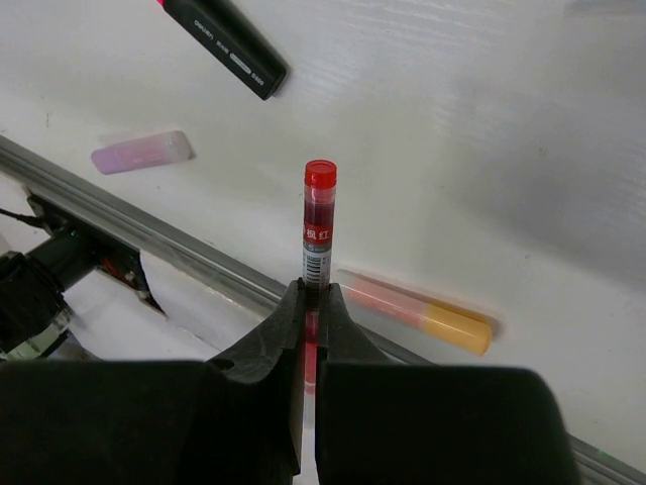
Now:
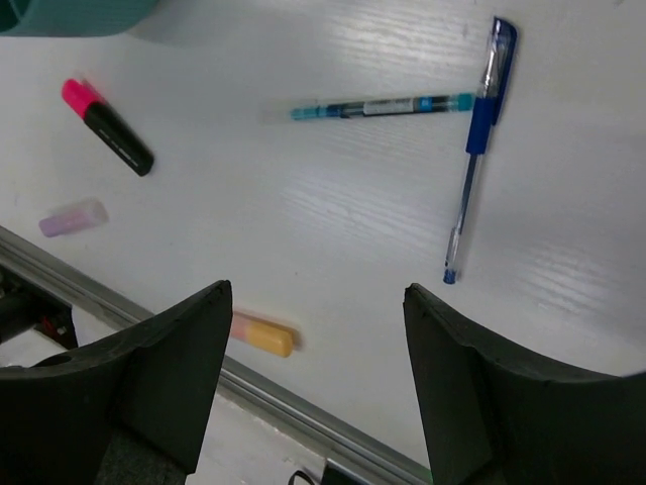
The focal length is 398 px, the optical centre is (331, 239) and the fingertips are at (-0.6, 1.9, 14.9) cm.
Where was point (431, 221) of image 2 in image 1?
out of view
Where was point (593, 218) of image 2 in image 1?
out of view
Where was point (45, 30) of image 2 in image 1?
out of view
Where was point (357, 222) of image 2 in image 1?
out of view
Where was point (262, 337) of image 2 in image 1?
[447, 328]
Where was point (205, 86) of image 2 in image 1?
out of view
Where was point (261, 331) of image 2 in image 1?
[446, 320]
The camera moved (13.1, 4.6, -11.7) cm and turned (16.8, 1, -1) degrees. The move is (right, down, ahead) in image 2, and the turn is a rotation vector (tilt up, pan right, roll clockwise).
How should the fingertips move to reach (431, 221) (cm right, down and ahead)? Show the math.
In image 1: out of view, so can't triangulate
Depth ≈ 25.0 cm
Right of the camera = (x - centre x) × depth / focal length = (431 - 331) × 25.0 / 398 = 6.3 cm
Down from the camera = (y - centre y) × depth / focal length = (221 - 239) × 25.0 / 398 = -1.1 cm
From the fingertips = (right, down, depth) - fingertips = (6.3, -1.1, 25.0) - (-0.6, 1.9, 14.9) = (6.9, -3.0, 10.1) cm
Would closing now pinch that exact spot? no
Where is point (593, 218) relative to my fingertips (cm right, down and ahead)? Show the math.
In image 1: out of view, so can't triangulate
Depth ≈ 20.6 cm
Right of the camera = (x - centre x) × depth / focal length = (593 - 331) × 20.6 / 398 = 13.6 cm
Down from the camera = (y - centre y) × depth / focal length = (218 - 239) × 20.6 / 398 = -1.1 cm
From the fingertips = (right, down, depth) - fingertips = (13.6, -1.1, 20.6) - (-0.6, 1.9, 14.9) = (14.2, -3.0, 5.7) cm
Would closing now pinch that exact spot? no
